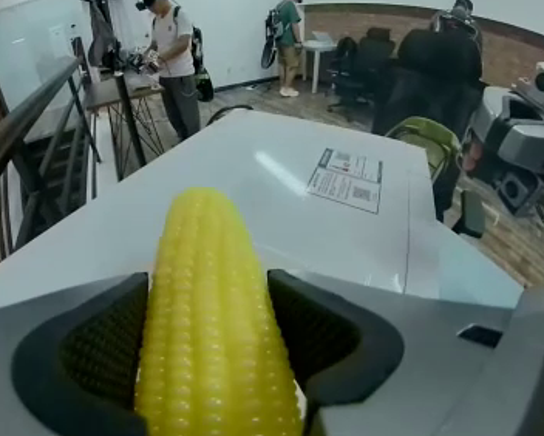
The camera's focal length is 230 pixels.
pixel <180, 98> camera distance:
68.8 in
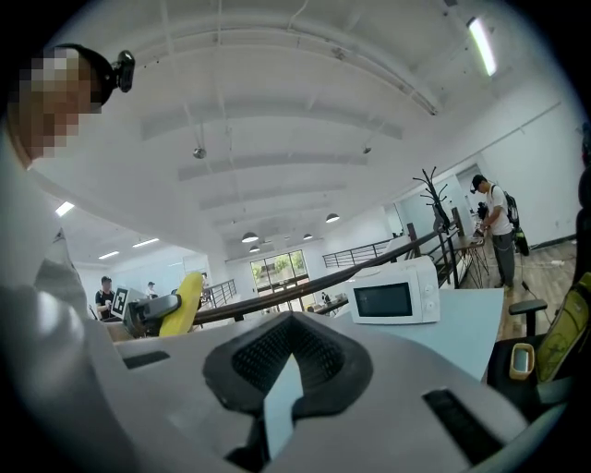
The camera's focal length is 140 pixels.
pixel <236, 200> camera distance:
163.4 in
